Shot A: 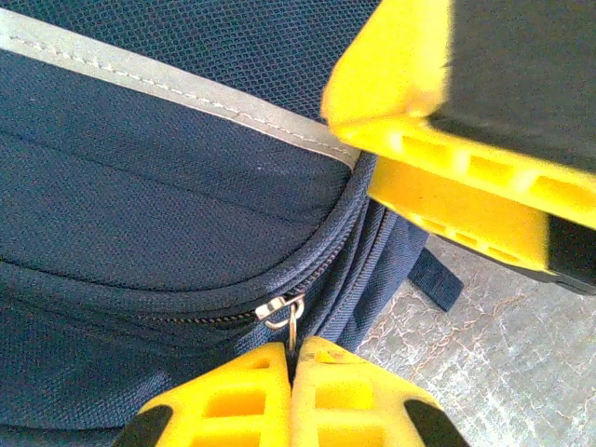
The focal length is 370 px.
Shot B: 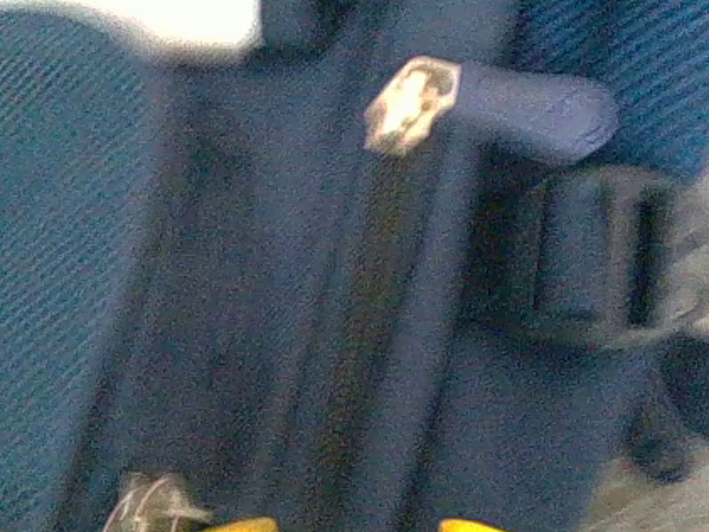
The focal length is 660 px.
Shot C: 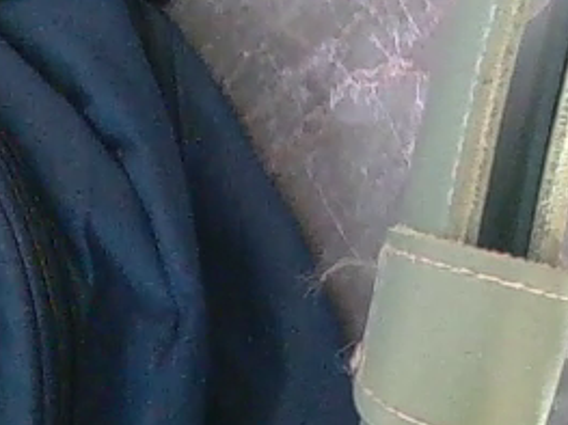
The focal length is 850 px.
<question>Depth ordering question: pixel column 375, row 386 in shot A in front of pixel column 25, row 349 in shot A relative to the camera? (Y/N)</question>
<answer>Y</answer>
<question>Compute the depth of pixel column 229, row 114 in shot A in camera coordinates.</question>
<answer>~12.3 centimeters</answer>
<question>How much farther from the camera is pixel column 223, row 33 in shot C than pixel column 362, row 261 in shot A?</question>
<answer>13.4 centimeters</answer>
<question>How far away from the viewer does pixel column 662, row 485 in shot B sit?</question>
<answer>~15.1 centimeters</answer>
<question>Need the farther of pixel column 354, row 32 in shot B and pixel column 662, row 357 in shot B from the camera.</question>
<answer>Pixel column 662, row 357 in shot B</answer>
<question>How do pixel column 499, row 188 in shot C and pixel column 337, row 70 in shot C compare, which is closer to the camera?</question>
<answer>Pixel column 499, row 188 in shot C</answer>
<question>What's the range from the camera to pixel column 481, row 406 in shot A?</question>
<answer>~22.2 centimeters</answer>
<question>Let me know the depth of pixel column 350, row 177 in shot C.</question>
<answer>~22.6 centimeters</answer>
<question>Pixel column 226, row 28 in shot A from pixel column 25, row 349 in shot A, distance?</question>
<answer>~12.1 centimeters</answer>
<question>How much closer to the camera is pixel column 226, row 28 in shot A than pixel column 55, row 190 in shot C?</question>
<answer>8.1 centimeters</answer>
